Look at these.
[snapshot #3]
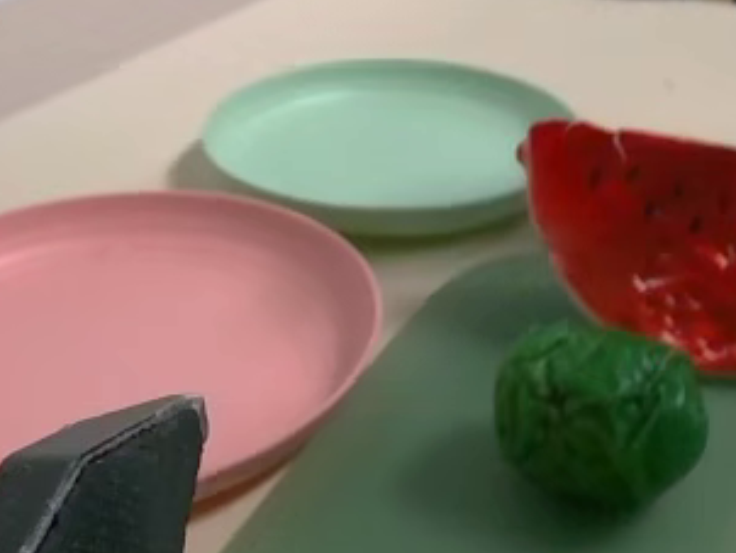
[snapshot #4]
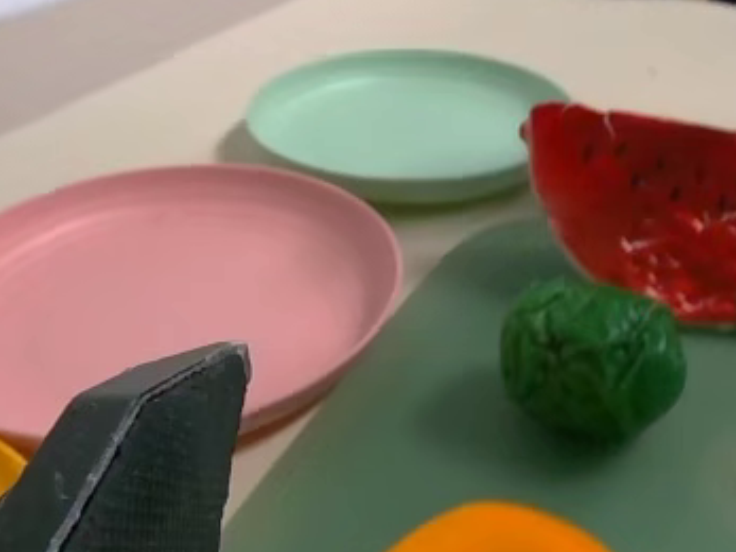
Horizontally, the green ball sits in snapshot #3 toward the right.
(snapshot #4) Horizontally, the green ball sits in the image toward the right.
